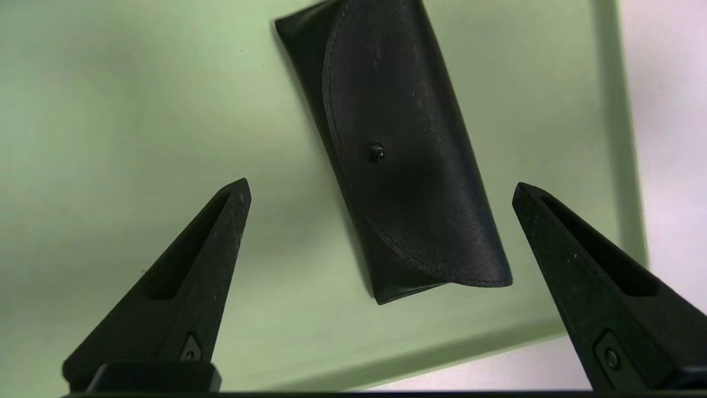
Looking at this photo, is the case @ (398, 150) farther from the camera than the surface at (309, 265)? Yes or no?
No

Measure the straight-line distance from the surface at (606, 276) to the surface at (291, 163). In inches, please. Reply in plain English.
Measured in 3D, the distance from the surface at (606, 276) to the surface at (291, 163) is 6.0 in.

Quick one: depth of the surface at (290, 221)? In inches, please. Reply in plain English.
The camera is separated from the surface at (290, 221) by 7.8 in.

